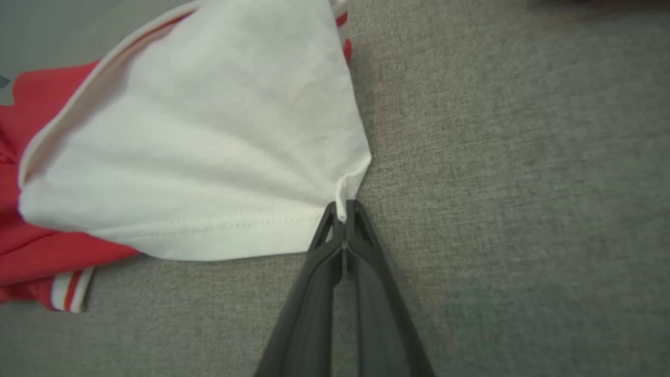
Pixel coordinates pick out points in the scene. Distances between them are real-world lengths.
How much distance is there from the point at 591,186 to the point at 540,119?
0.081 feet

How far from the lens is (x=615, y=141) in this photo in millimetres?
72

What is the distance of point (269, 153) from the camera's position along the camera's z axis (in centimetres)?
10.4

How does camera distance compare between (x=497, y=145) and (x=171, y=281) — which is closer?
(x=497, y=145)

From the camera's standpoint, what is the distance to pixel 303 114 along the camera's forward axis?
0.10 m

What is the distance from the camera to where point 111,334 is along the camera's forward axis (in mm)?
114

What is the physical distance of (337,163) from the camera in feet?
0.32

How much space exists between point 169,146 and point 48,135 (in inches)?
3.47

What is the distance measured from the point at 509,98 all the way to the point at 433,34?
0.134 feet

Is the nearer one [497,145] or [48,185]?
[497,145]

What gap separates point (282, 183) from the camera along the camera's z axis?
10.0 centimetres

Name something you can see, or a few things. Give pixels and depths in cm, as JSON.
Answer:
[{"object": "garment", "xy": [209, 131], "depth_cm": 11.4}]

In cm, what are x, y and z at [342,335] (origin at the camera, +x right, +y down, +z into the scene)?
(0.2, 4.8, 8.3)

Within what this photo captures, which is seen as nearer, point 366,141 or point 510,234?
point 510,234

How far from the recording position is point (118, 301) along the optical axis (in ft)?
0.39

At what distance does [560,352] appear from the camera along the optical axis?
0.06 m

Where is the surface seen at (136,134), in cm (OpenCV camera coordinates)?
(-9.7, -2.5, 12.3)

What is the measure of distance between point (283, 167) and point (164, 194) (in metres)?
0.06
